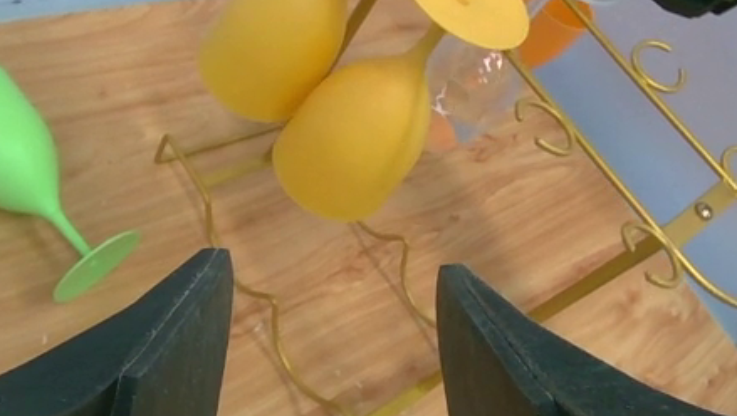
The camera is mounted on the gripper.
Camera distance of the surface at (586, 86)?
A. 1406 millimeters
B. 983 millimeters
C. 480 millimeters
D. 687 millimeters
B
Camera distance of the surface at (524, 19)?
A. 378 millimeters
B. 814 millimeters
A
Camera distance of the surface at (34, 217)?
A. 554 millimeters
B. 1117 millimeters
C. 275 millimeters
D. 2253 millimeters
A
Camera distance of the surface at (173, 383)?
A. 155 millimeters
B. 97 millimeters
B
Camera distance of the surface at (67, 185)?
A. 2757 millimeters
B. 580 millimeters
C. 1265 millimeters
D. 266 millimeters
B
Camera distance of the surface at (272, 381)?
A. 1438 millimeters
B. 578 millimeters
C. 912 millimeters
B
